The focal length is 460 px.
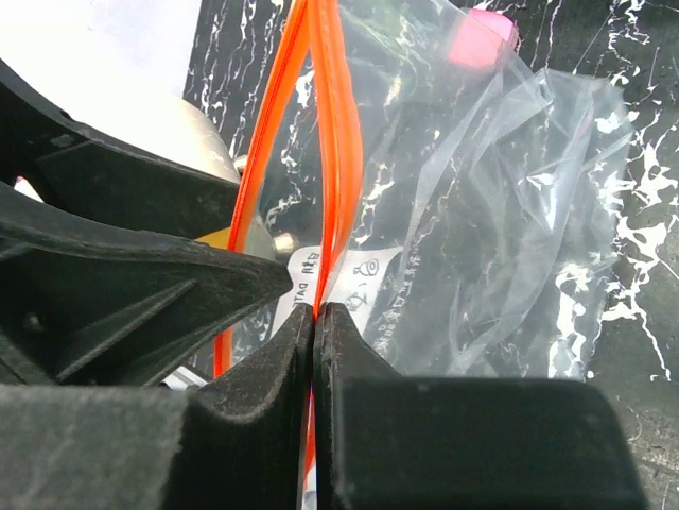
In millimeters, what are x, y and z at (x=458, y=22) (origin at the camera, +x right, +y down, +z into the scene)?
(96, -187, 369)

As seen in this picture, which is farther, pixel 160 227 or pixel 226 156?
pixel 226 156

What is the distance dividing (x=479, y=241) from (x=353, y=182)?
23.9 cm

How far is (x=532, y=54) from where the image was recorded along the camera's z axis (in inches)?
13.86

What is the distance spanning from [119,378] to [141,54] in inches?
25.40

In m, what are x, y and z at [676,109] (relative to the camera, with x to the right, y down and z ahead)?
(0.213, -0.092, 0.288)

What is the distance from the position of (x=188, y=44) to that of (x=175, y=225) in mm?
589

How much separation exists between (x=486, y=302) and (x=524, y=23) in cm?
21.9

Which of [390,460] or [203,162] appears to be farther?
[203,162]

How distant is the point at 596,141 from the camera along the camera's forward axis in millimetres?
314

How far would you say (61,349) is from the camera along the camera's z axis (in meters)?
0.136

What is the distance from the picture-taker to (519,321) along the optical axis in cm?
33.1

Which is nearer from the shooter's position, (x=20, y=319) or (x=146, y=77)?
(x=20, y=319)

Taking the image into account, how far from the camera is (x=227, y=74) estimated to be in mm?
610

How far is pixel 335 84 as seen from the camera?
132 mm

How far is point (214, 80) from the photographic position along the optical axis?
0.628 metres

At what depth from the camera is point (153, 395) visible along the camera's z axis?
33 millimetres

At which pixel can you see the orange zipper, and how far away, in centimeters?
(343, 128), 13.5 centimeters
